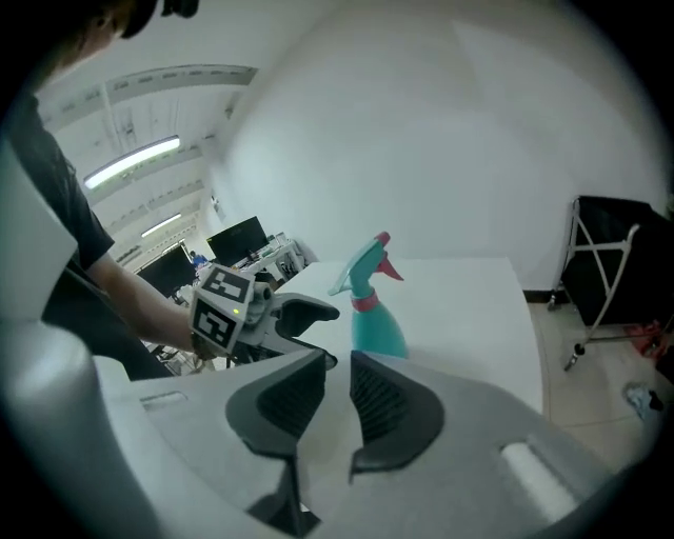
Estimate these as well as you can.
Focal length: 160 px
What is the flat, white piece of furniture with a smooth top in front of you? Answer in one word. Table
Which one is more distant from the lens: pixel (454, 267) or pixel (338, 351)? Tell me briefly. When pixel (454, 267) and pixel (338, 351) are compared by camera distance, the farther is pixel (454, 267).
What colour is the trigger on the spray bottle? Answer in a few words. Pinkish red
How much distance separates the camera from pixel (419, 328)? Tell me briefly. The distance from the camera to pixel (419, 328) is 28.1 centimeters.
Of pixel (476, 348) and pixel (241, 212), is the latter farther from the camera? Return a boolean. true
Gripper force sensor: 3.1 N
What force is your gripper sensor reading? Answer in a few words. 3.1 N
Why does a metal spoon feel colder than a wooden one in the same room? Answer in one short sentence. Metal conducts heat away from your hand faster than wood does.
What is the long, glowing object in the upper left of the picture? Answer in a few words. A ceiling light
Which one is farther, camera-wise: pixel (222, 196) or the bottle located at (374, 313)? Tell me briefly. As for pixel (222, 196) and the bottle located at (374, 313), the farther away is pixel (222, 196).
